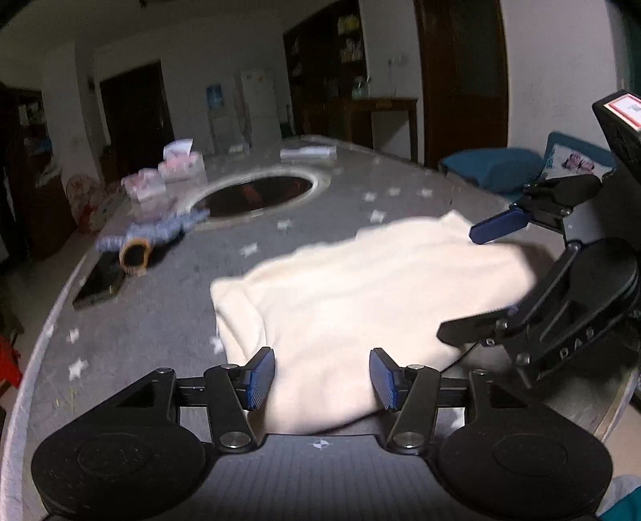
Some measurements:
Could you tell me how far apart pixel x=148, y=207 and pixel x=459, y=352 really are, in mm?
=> 672mm
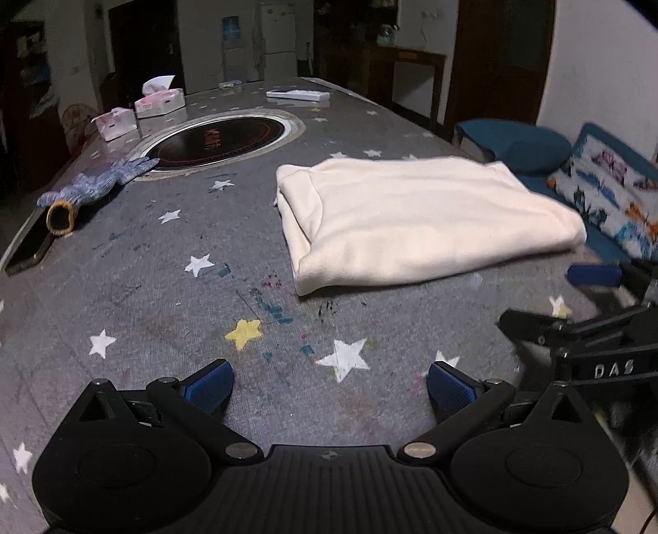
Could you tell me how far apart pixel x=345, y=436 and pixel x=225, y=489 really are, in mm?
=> 96mm
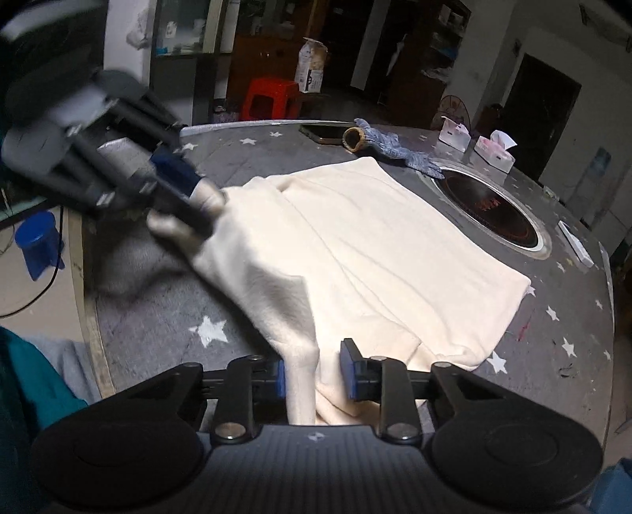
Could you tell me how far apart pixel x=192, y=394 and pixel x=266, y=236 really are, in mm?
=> 153mm
